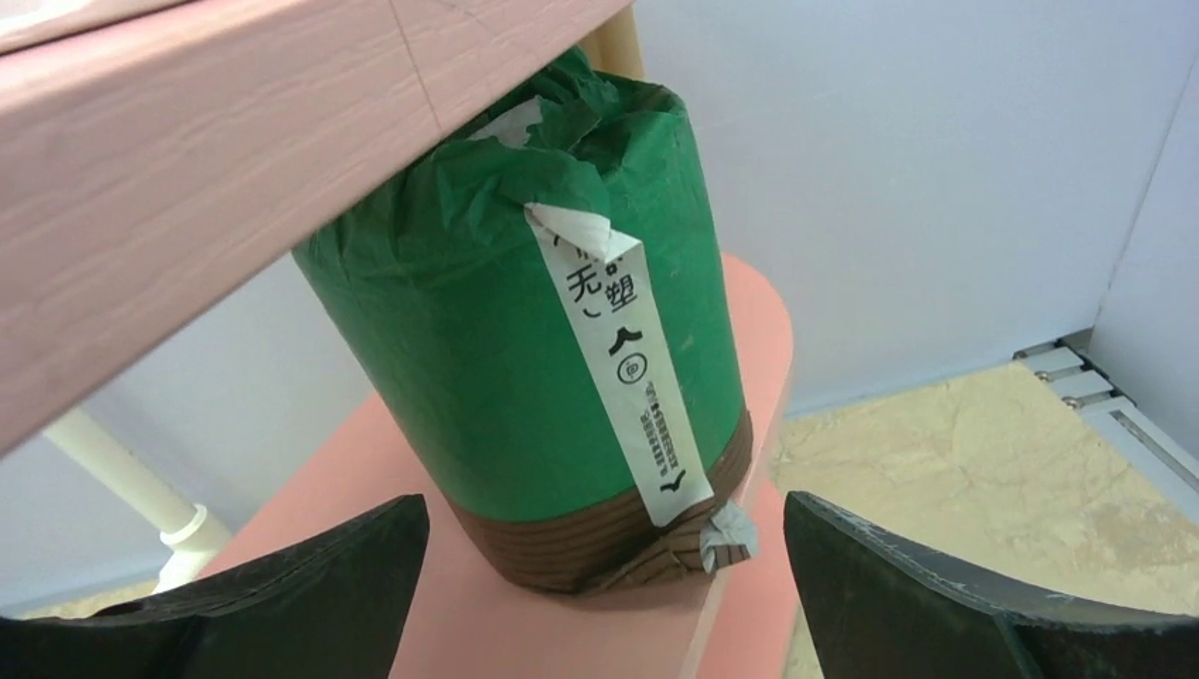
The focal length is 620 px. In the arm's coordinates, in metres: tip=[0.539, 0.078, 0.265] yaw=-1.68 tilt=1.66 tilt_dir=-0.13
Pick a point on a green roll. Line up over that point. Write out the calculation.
Green roll: pixel (422, 268)
Spot straight below the gripper: (638, 597)
Gap right in the picture ~ -0.019 m
Gap up in the picture ~ 0.007 m
Picture right, in the arm's axes = (cos(yaw), sin(yaw)) = (cos(-1.68), sin(-1.68)) = (-0.109, -0.994)
Picture up, in the arm's axes = (-sin(yaw), cos(yaw)) = (0.994, -0.109)
Move = gap right * picture right + gap up * picture up = -0.019 * (-0.109, -0.994) + 0.007 * (0.994, -0.109) = (0.009, 0.018) m
Target = tip + move = (0.539, 0.078) + (0.009, 0.018) = (0.548, 0.096) m
Distance to move = sqrt(0.009**2 + 0.018**2) = 0.02012 m
Lined up before moving (within 0.02 m)? 0.02012 >= 0.02, so no
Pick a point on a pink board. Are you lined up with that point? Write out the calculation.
Pink board: pixel (485, 630)
Spot straight below the gripper: (638, 597)
Gap right in the picture ~ -0.048 m
Gap up in the picture ~ 0.001 m
Picture right, in the arm's axes = (cos(yaw), sin(yaw)) = (cos(-1.68), sin(-1.68)) = (-0.109, -0.994)
Picture up, in the arm's axes = (-sin(yaw), cos(yaw)) = (0.994, -0.109)
Move = gap right * picture right + gap up * picture up = -0.048 * (-0.109, -0.994) + 0.001 * (0.994, -0.109) = (0.006, 0.048) m
Target = tip + move = (0.539, 0.078) + (0.006, 0.048) = (0.545, 0.126) m
Distance to move = sqrt(0.006**2 + 0.048**2) = 0.048 m
Lined up (within 0.02 m)? 0.048 >= 0.02, so no
